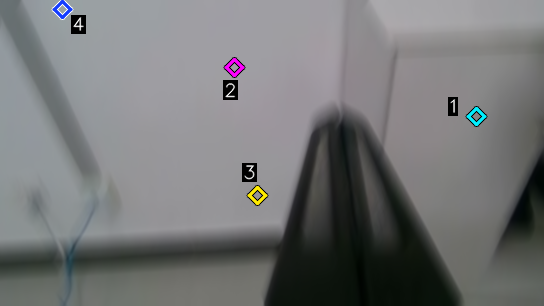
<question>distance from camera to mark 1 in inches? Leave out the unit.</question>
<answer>19.9</answer>
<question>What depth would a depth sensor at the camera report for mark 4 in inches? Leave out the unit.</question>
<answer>28.2</answer>
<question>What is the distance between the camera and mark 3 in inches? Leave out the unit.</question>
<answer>40.1</answer>
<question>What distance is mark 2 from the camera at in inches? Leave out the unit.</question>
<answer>30.8</answer>
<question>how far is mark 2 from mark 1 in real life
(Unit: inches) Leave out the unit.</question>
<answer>18.2</answer>
